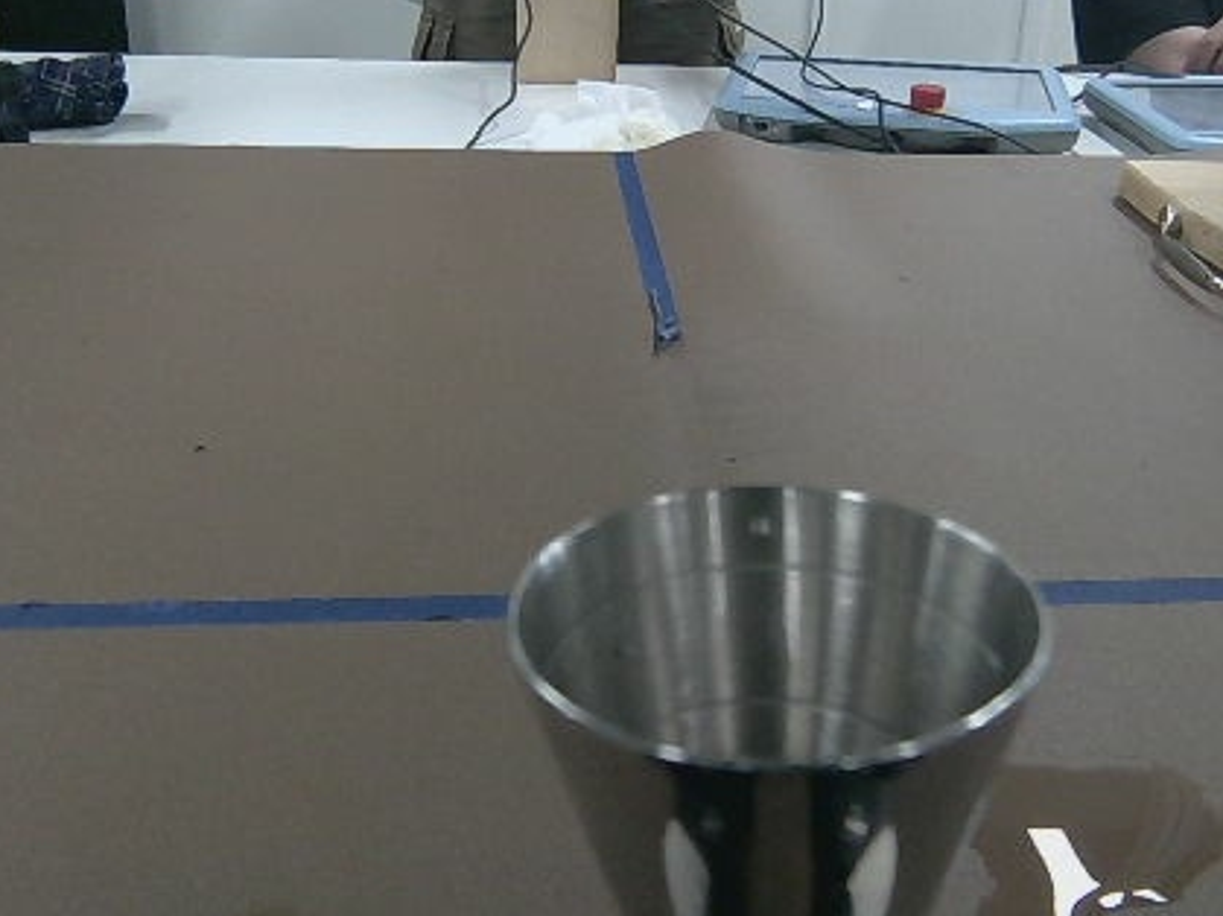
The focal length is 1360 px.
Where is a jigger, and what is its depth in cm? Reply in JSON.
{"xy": [777, 678], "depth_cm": 19.4}
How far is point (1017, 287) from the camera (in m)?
0.543
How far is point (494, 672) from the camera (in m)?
0.306
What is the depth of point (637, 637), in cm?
19.1
